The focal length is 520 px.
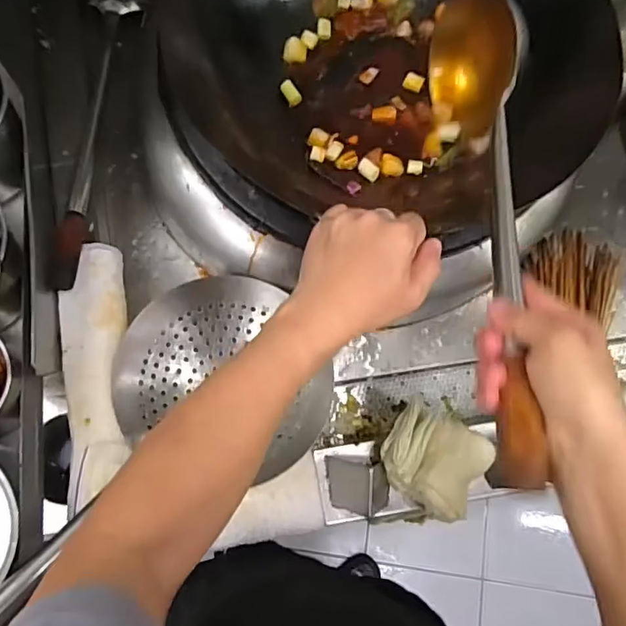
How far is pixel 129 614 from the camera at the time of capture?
249mm

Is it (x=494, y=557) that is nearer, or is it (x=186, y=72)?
(x=186, y=72)

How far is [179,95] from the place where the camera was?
0.528m

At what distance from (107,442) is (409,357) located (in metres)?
0.372

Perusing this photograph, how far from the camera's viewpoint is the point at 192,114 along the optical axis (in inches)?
21.01

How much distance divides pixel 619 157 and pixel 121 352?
697mm

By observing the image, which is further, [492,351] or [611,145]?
[611,145]

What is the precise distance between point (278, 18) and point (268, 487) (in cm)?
52.0

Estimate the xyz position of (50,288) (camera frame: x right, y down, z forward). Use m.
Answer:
(-0.292, -0.024, 0.554)

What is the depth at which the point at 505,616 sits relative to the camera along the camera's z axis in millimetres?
1221

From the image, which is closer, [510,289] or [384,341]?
[510,289]

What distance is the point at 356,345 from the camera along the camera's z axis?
2.157ft

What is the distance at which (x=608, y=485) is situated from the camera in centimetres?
34.5

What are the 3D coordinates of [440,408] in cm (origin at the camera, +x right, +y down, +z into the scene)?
(15.1, 12.3, 64.8)

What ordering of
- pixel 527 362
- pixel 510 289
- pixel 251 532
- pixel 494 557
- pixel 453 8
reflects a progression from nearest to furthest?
pixel 527 362 → pixel 510 289 → pixel 251 532 → pixel 453 8 → pixel 494 557

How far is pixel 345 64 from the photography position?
0.677m

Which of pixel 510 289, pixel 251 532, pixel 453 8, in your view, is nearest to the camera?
pixel 510 289

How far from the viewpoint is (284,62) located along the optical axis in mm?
652

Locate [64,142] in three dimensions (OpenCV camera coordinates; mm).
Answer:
(-305, -202, 634)

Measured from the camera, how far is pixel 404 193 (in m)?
0.608

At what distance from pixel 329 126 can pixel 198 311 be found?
26.2 cm

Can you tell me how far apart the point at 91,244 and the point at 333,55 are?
365mm

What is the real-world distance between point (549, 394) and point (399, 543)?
1.033 meters
